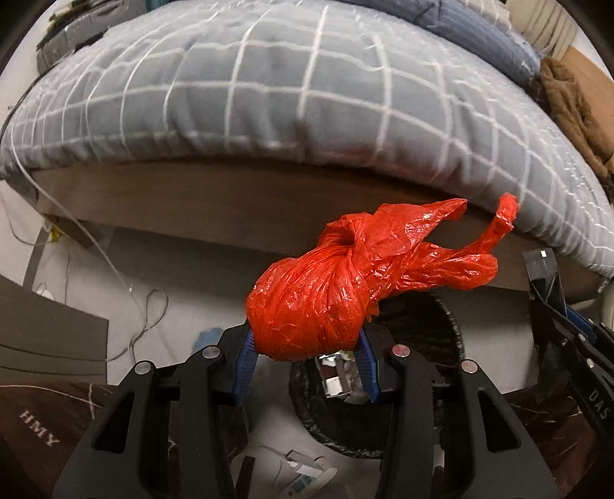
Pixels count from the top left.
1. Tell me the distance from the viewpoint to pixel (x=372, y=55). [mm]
115 mm
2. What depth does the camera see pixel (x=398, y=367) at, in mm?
68 mm
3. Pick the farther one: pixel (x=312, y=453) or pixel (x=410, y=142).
pixel (x=312, y=453)
